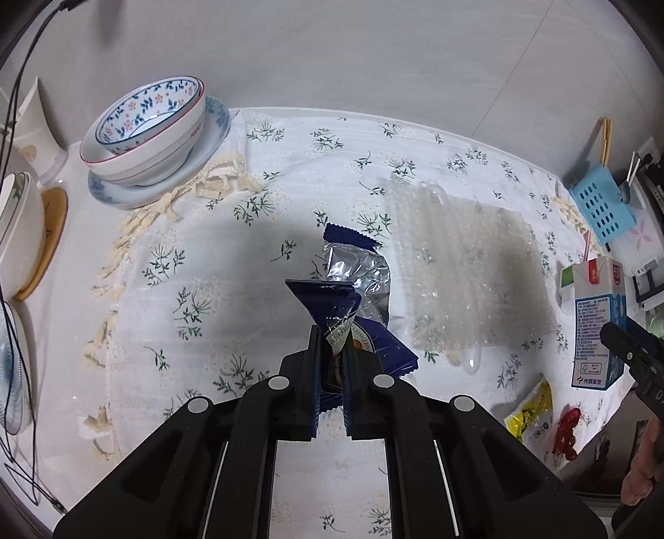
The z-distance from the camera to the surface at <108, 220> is 8.4 inches.
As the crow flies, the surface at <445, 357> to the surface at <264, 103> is 15.0 inches.
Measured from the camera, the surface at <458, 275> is 9.8 inches away.
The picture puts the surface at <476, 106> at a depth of 11.6 inches.
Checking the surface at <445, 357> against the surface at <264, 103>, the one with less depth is the surface at <445, 357>.
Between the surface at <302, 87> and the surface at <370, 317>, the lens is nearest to the surface at <370, 317>.
